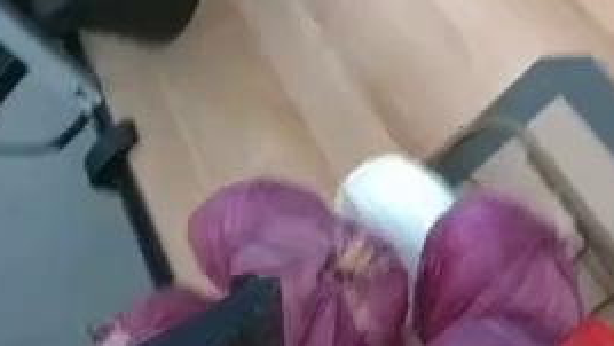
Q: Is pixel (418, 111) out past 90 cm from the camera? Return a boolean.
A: False
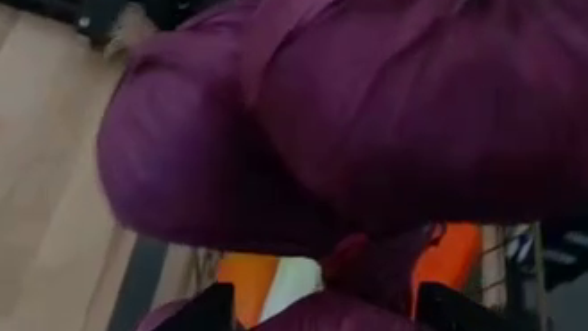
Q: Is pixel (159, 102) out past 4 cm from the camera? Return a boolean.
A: True
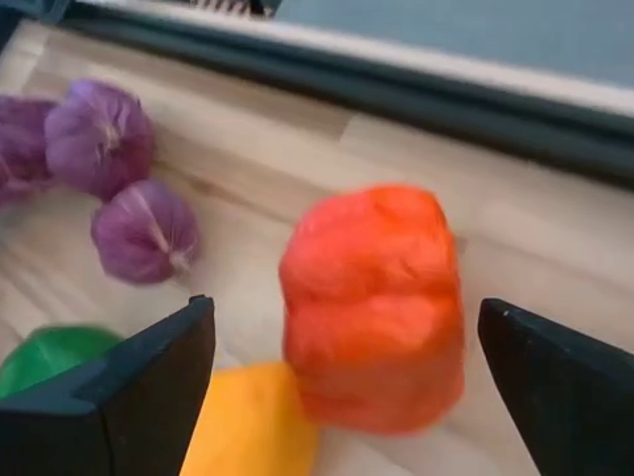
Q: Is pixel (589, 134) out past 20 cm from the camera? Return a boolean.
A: False
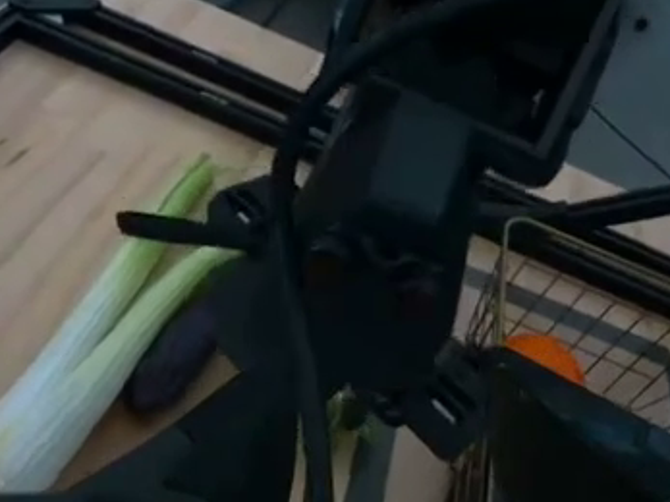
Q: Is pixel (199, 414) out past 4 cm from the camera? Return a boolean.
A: True
